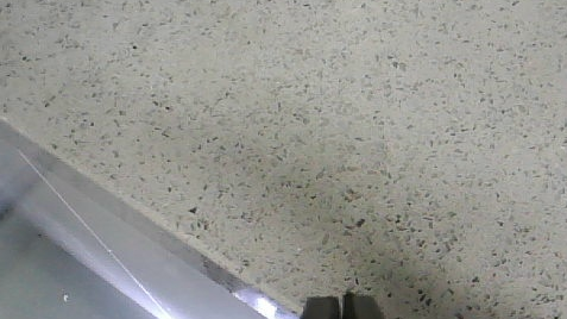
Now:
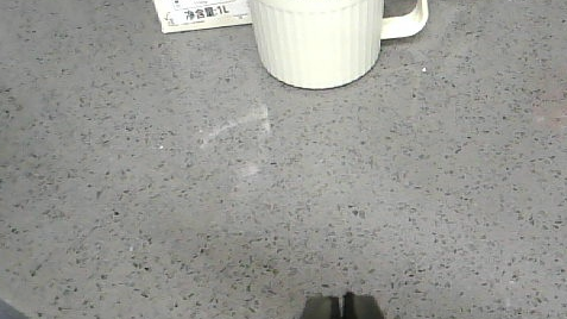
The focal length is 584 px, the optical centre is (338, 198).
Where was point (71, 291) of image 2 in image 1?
[88, 125]
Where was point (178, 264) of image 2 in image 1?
[202, 106]
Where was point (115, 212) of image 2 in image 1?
[134, 46]
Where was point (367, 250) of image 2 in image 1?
[406, 105]
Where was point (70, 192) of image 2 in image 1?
[84, 21]
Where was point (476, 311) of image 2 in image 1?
[519, 175]
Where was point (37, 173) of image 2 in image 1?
out of view
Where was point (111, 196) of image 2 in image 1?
[128, 29]
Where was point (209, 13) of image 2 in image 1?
out of view
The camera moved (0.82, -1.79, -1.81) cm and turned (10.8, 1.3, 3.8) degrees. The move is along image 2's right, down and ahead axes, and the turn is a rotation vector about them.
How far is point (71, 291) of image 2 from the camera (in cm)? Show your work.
Match in image 1: (88, 125)
Lens distortion: small
Without the rotation = (88, 125) rotated by (-10.8, -1.3, -3.8) degrees = (72, 253)
Disparity in y = 253 - 291 = -38 px
Pixels from centre = 253 - 198 = 55 px
Depth = (focal length * move down - pixels from centre * move ahead) / disparity = (584 * (-1.79) - 55 * (-1.81)) / (-38) = (-1045.36 - (-99.55)) / (-38) = -945.81 / (-38) = 24.9 cm
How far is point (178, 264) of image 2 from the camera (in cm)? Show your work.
Match in image 1: (202, 106)
Lens distortion: small
Without the rotation = (202, 106) rotated by (-10.8, -1.3, -3.8) degrees = (187, 226)
Disparity in y = 226 - 264 = -38 px
Pixels from centre = 226 - 198 = 28 px
Depth = (focal length * move down - pixels from centre * move ahead) / disparity = (584 * (-1.79) - 28 * (-1.81)) / (-38) = (-1045.36 - (-50.68)) / (-38) = -994.68 / (-38) = 26.2 cm
